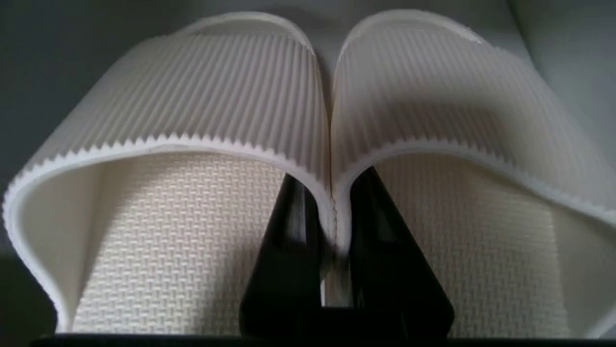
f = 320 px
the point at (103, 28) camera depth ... 214 mm.
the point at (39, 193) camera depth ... 98 mm.
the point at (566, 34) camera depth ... 170 mm.
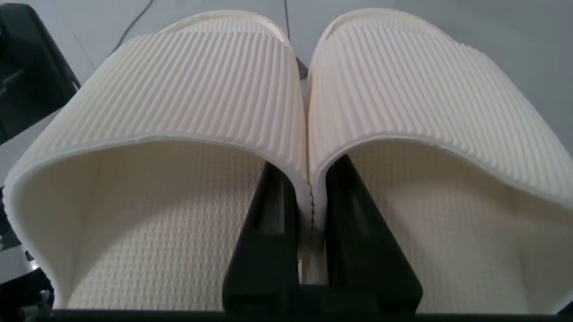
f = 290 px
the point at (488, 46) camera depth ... 373 mm.
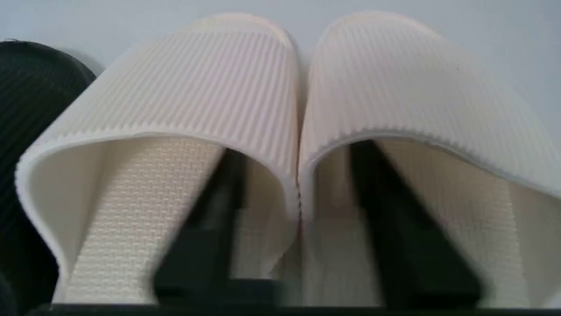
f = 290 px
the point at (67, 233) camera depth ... 119 mm.
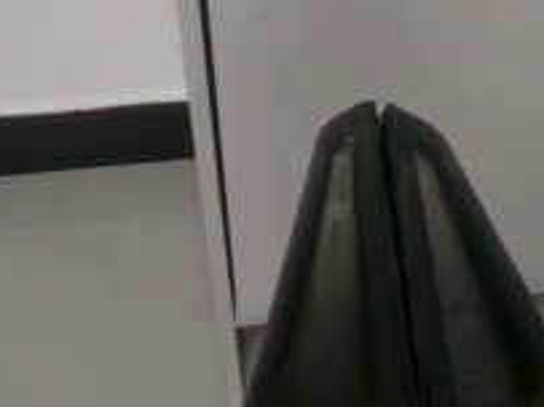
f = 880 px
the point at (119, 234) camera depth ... 827 mm.
